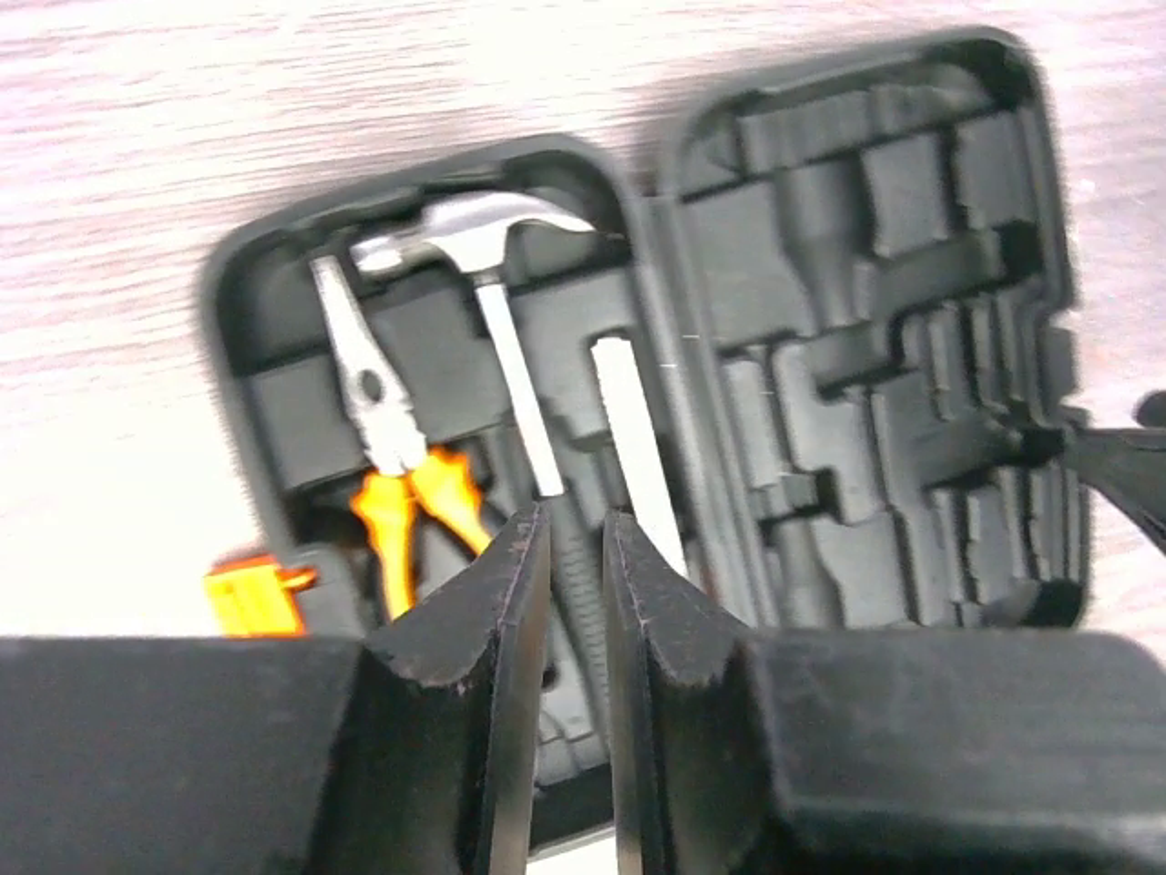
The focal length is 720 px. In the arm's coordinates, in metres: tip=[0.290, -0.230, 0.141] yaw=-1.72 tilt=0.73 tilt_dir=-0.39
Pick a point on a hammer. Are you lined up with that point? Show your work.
Hammer: pixel (463, 228)
Where the gripper would land if lowered vertically: (512, 435)
Error right in the image: about -0.016 m
Error up in the image: about 0.069 m
Image right, in the arm's axes = (cos(yaw), sin(yaw)) = (cos(-1.72), sin(-1.72)) = (-0.149, -0.989)
Image up, in the arm's axes = (-sin(yaw), cos(yaw)) = (0.989, -0.149)
Move = error right * image right + error up * image up = -0.016 * (-0.149, -0.989) + 0.069 * (0.989, -0.149) = (0.071, 0.006) m
Target = tip + move = (0.290, -0.230) + (0.071, 0.006) = (0.361, -0.224) m
Distance to move = sqrt(0.071^2 + 0.006^2) = 0.071 m
Lined up (within 0.02 m)? 0.071 >= 0.02, so no
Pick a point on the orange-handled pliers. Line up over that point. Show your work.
Orange-handled pliers: pixel (410, 474)
Where the gripper would land if lowered vertically: (512, 435)
Error right in the image: about -0.036 m
Error up in the image: about -0.011 m
Image right, in the arm's axes = (cos(yaw), sin(yaw)) = (cos(-1.72), sin(-1.72)) = (-0.149, -0.989)
Image up, in the arm's axes = (-sin(yaw), cos(yaw)) = (0.989, -0.149)
Move = error right * image right + error up * image up = -0.036 * (-0.149, -0.989) + (-0.011) * (0.989, -0.149) = (-0.006, 0.037) m
Target = tip + move = (0.290, -0.230) + (-0.006, 0.037) = (0.284, -0.193) m
Distance to move = sqrt((-0.006)^2 + 0.037^2) = 0.037 m
Lined up to begin with (within 0.02 m)? 0.037 >= 0.02, so no
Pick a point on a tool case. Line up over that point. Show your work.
Tool case: pixel (835, 281)
Where the gripper would land if lowered vertically: (512, 435)
Error right in the image: about 0.120 m
Error up in the image: about 0.055 m
Image right, in the arm's axes = (cos(yaw), sin(yaw)) = (cos(-1.72), sin(-1.72)) = (-0.149, -0.989)
Image up, in the arm's axes = (-sin(yaw), cos(yaw)) = (0.989, -0.149)
Move = error right * image right + error up * image up = 0.120 * (-0.149, -0.989) + 0.055 * (0.989, -0.149) = (0.037, -0.127) m
Target = tip + move = (0.290, -0.230) + (0.037, -0.127) = (0.327, -0.357) m
Distance to move = sqrt(0.037^2 + (-0.127)^2) = 0.132 m
Lined up to begin with (within 0.02 m)? 0.132 >= 0.02, so no
